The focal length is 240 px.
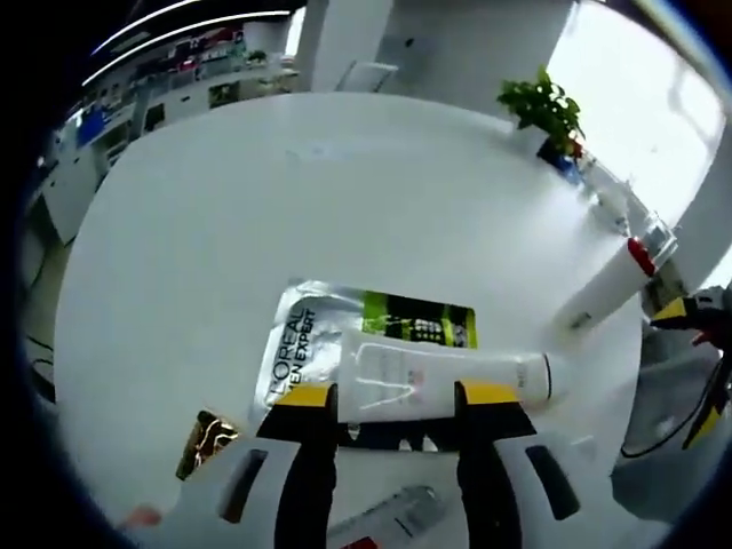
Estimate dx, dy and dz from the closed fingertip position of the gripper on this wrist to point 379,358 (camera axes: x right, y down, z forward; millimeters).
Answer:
(-4, -2, 20)

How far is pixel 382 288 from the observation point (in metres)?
0.199

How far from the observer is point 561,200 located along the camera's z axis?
50.3 centimetres

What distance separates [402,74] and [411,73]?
0.432 ft

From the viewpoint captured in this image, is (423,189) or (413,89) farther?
(413,89)

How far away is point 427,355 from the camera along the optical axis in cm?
14.8

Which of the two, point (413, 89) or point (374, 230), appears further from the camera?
point (413, 89)

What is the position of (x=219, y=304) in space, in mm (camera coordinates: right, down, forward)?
(-132, 19, 153)

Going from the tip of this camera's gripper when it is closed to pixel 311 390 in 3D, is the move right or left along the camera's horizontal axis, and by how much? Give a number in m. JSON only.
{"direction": "left", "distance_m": 0.031}

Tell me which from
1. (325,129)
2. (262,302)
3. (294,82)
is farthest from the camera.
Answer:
(294,82)

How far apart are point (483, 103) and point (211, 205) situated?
2.696 meters

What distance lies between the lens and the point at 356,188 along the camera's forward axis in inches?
11.09

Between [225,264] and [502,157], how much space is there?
2.262ft

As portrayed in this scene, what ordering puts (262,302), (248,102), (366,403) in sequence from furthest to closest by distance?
(248,102) > (262,302) > (366,403)

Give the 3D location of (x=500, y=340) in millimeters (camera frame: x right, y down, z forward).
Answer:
(98, 53, 193)

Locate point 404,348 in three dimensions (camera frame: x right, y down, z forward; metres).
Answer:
(0.010, 0.043, 0.150)

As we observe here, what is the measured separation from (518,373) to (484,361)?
2.9 centimetres

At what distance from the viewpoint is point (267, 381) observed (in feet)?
0.433

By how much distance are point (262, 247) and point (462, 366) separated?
190 millimetres

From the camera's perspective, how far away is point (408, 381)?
0.450 ft

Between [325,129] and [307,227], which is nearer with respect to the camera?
[307,227]

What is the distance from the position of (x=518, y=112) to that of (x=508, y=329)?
858mm

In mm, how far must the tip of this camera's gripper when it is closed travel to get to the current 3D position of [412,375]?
24

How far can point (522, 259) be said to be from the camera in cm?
27.4

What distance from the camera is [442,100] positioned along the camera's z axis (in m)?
2.114

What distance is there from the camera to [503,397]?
8.1cm

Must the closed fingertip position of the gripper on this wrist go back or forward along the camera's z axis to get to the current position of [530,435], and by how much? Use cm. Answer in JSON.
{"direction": "back", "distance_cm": 6.8}
